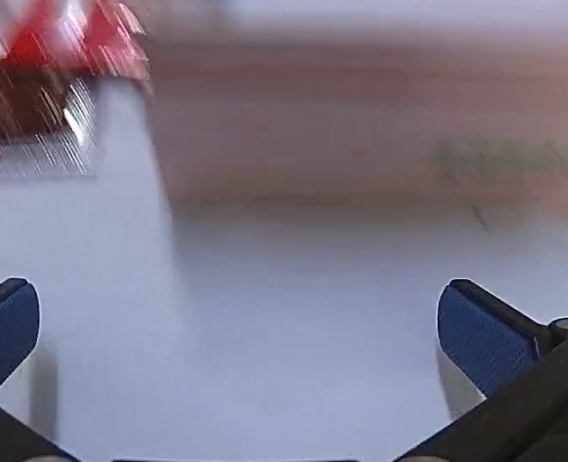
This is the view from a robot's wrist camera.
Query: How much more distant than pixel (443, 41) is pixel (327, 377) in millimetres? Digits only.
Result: 26
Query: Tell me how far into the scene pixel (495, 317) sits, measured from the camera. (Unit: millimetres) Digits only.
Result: 113
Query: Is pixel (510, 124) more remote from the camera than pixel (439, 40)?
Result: yes
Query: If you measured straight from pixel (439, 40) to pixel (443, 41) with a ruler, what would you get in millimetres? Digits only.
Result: 1
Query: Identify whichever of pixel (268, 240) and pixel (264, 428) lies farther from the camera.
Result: pixel (268, 240)
